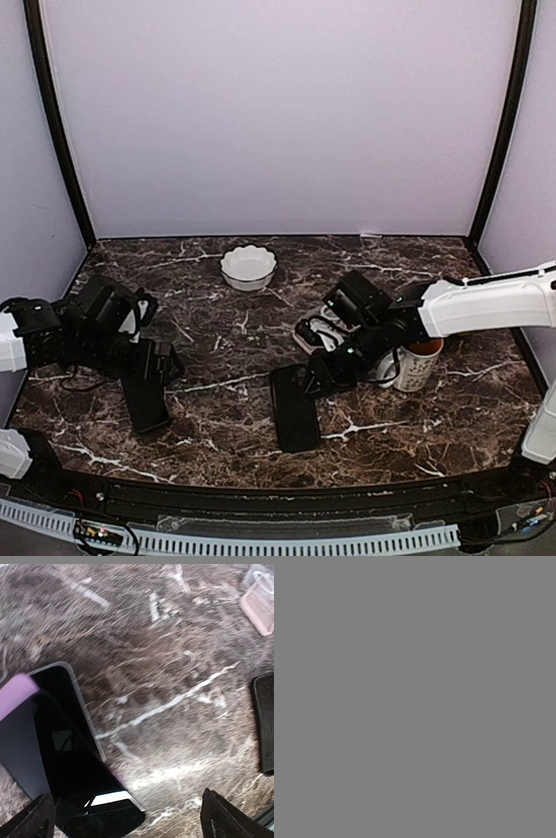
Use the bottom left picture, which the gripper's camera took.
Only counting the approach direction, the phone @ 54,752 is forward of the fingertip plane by 5.3 cm.
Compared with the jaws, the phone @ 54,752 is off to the left.
